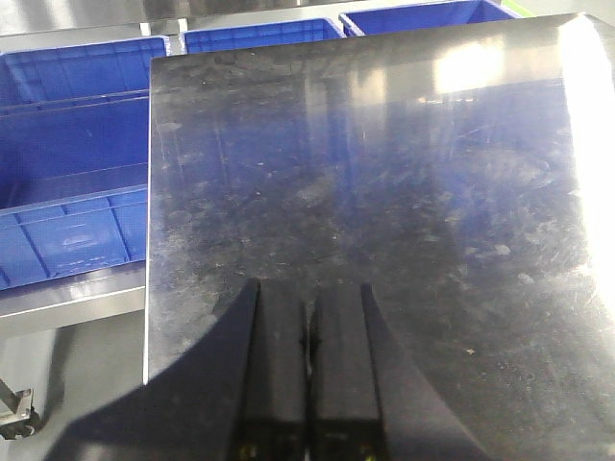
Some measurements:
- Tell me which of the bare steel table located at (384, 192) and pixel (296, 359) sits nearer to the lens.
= pixel (296, 359)
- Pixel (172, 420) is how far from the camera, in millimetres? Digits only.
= 65
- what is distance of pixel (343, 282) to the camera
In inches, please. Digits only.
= 11.9
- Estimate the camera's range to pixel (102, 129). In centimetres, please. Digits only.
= 93.0
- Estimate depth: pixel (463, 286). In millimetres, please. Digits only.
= 299
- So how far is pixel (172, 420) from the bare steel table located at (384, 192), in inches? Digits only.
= 12.6
